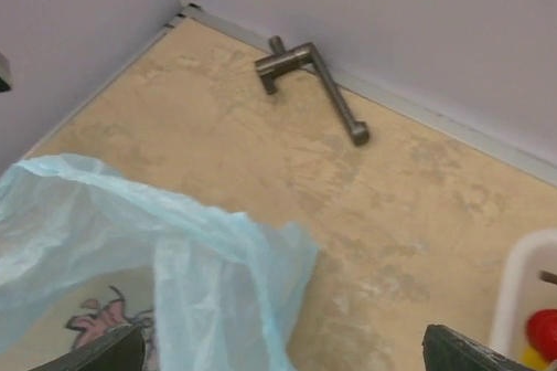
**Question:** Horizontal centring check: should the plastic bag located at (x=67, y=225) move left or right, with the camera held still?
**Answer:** right

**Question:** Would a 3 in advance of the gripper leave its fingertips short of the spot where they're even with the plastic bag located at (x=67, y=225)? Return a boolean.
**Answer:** true

